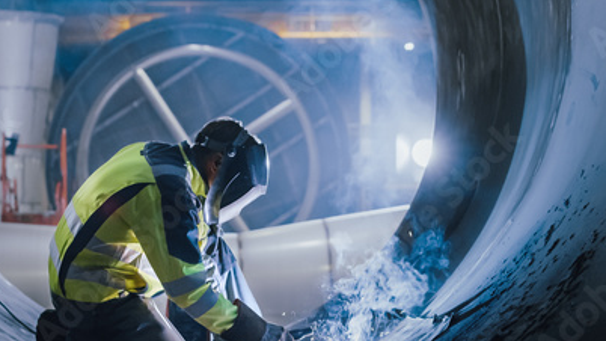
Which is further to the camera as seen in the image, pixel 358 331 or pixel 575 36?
pixel 358 331

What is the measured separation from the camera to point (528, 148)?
10.8 feet

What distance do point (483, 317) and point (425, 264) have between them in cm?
164

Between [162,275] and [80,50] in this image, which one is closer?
[162,275]

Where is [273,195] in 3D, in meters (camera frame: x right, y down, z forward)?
(-0.28, 0.23, 8.32)

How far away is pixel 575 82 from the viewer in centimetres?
278

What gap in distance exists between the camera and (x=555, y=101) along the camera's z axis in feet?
9.84

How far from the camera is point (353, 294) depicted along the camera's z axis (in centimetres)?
520

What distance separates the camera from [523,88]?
140 inches

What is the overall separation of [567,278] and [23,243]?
4713 millimetres

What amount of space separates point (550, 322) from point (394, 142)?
7.82 metres

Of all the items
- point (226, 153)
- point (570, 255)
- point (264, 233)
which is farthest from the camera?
point (264, 233)

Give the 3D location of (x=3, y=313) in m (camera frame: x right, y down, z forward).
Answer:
(-1.44, 0.69, 4.21)

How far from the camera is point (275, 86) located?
813 centimetres

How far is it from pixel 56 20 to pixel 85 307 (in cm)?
565

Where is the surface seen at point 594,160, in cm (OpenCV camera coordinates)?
(78, -3, 242)

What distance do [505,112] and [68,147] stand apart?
557 centimetres

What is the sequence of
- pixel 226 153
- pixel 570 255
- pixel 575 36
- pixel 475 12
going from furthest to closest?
pixel 475 12
pixel 226 153
pixel 575 36
pixel 570 255

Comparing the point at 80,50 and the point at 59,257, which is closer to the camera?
the point at 59,257

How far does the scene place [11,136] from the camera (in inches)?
322

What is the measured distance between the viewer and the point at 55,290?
3.56 m

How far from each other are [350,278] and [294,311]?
57 cm

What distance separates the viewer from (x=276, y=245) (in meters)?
6.27
